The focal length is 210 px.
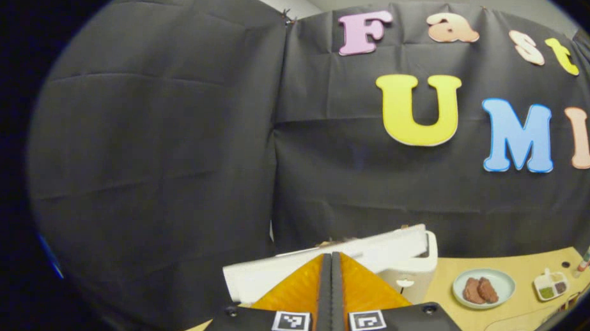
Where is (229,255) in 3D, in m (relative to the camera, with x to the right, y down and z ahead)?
(-0.322, 0.472, 0.841)

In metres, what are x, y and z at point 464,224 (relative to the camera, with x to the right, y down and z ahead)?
(0.618, 0.259, 0.534)

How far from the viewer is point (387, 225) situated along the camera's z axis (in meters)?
0.730

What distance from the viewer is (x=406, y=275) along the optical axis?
33.9cm

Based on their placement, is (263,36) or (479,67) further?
(263,36)

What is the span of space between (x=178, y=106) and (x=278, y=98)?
1.862 feet

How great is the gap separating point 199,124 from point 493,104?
1.147 meters

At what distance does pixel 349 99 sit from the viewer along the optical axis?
81.8cm

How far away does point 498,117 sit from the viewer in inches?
17.27

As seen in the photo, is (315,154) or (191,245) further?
(315,154)

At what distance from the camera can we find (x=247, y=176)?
0.945 meters

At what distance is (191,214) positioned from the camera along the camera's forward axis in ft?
2.383

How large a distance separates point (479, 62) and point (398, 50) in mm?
368

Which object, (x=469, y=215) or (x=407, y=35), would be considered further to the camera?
(x=407, y=35)

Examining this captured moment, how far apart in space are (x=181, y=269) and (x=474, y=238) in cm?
118.2

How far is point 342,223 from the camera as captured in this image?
840 mm

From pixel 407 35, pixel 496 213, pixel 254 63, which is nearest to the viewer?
pixel 496 213

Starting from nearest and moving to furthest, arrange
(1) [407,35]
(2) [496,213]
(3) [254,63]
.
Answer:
(2) [496,213] < (1) [407,35] < (3) [254,63]

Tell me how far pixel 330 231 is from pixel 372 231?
200 millimetres

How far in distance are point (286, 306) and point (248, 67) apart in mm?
1062

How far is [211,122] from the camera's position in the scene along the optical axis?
0.788 meters

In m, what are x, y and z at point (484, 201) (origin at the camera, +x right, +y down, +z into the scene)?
(0.670, 0.154, 0.486)

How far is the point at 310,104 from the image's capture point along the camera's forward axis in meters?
0.939
